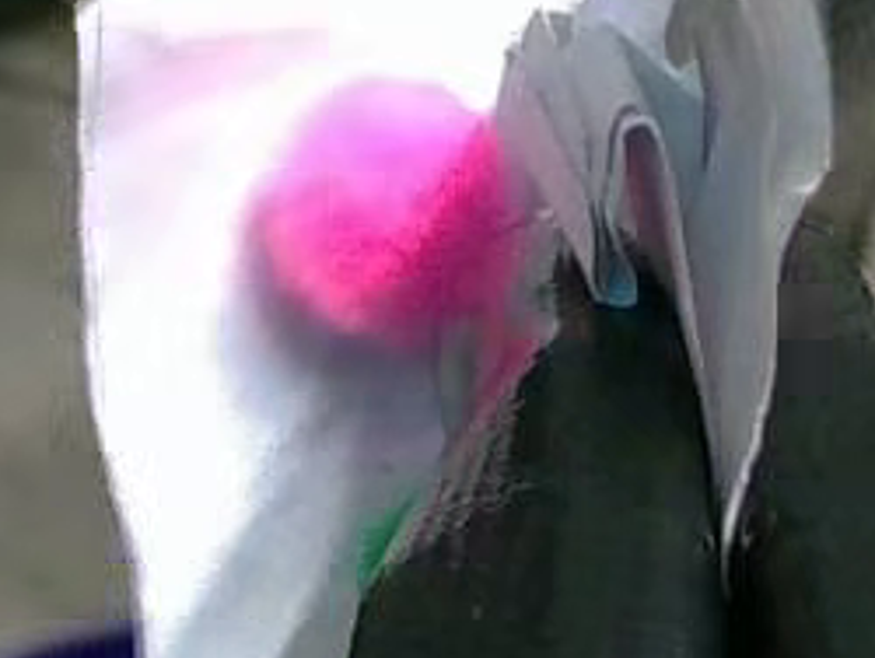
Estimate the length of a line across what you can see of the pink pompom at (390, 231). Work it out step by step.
Actual size ≈ 2.0 cm
Edge pixels: (330, 322), (470, 113)
Apparent size = √((470 − 330)² + (322 − 113)²) = 252 px
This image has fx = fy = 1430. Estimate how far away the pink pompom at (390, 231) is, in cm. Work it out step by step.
Distance = focal length × actual size ÷ apparent size = 1430 × 2.0 ÷ 252 = 11.3 cm
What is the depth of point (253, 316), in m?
0.116
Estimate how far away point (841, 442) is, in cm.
6.5
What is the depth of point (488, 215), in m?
0.114
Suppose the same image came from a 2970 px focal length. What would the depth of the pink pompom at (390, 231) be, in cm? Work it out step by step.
Distance = focal length × actual size ÷ apparent size = 2970 × 2.0 ÷ 252 = 23.6 cm
